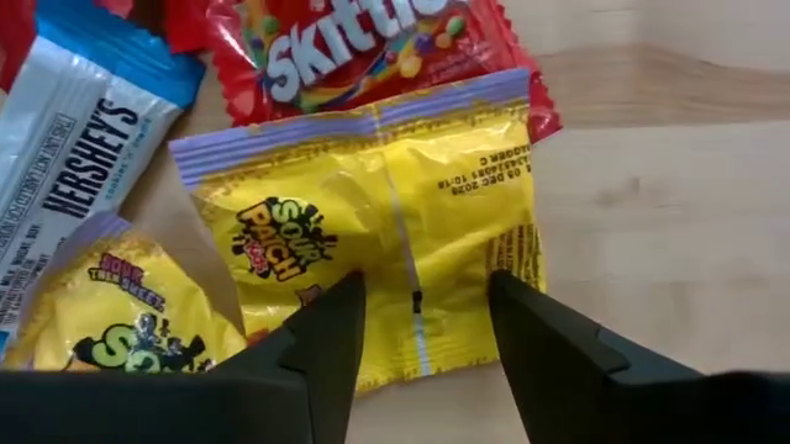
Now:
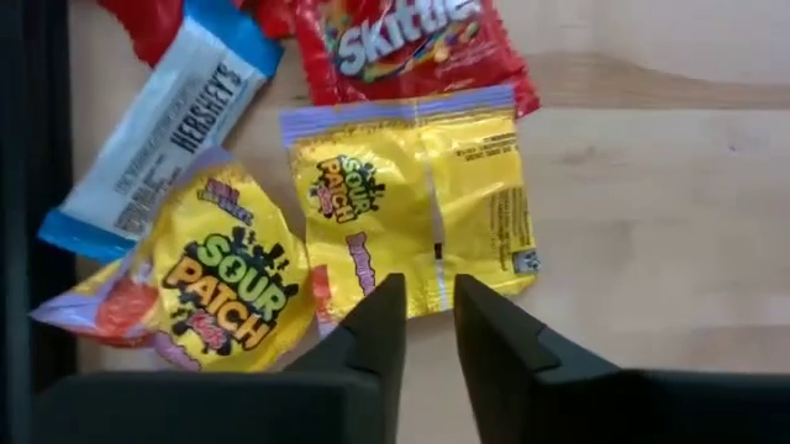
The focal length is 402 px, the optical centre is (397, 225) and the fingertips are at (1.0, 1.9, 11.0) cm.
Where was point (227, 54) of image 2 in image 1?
[111, 84]
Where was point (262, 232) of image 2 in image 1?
[178, 320]
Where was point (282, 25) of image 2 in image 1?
[199, 32]
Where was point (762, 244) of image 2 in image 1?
out of view
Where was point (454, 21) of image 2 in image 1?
[427, 17]
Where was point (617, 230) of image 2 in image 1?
[671, 293]
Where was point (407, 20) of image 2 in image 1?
[352, 22]
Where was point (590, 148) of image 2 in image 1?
[633, 181]
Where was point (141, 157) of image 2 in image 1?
[1, 231]
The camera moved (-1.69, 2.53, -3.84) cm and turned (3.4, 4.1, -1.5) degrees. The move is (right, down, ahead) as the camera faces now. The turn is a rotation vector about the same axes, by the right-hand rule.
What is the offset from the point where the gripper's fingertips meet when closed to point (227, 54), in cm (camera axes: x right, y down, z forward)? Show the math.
Match in image 1: (111, 84)
Lens distortion: small
Without the rotation = (111, 84) rotated by (-3.4, -4.1, 1.5) degrees = (75, 95)
Shift in x = 75 - 227 = -152 px
Pixels from centre = 75 - 397 = -322 px
Depth = (focal length × move right - pixels from centre × move ahead) / shift = (402 × (-1.69) - (-322) × (-3.84)) / (-152) = (-679.38 - 1236.48) / (-152) = -1915.86 / (-152) = 12.6 cm
Right of the camera = (x - centre x) × depth / focal length = (227 - 397) × 12.6 / 402 = -5.3 cm
Down from the camera = (y - centre y) × depth / focal length = (54 - 225) × 12.6 / 402 = -5.4 cm
From the fingertips = (right, down, depth) - fingertips = (-5.3, -5.4, 12.6) - (1.0, 1.9, 11.0) = (-6.3, -7.3, 1.6) cm
Between the fingers? no
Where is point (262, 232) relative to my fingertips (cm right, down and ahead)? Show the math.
Match in image 1: (178, 320)
Lens distortion: small
Without the rotation = (178, 320) rotated by (-3.4, -4.1, 1.5) degrees = (132, 344)
Shift in x = 132 - 262 = -130 px
Pixels from centre = 132 - 397 = -265 px
Depth = (focal length × move right - pixels from centre × move ahead) / shift = (402 × (-1.69) - (-265) × (-3.84)) / (-130) = (-679.38 - 1017.6) / (-130) = -1696.98 / (-130) = 13.1 cm
Right of the camera = (x - centre x) × depth / focal length = (262 - 397) × 13.1 / 402 = -4.4 cm
Down from the camera = (y - centre y) × depth / focal length = (232 - 225) × 13.1 / 402 = 0.2 cm
From the fingertips = (right, down, depth) - fingertips = (-4.4, 0.2, 13.1) - (1.0, 1.9, 11.0) = (-5.4, -1.7, 2.1) cm
Between the fingers? no
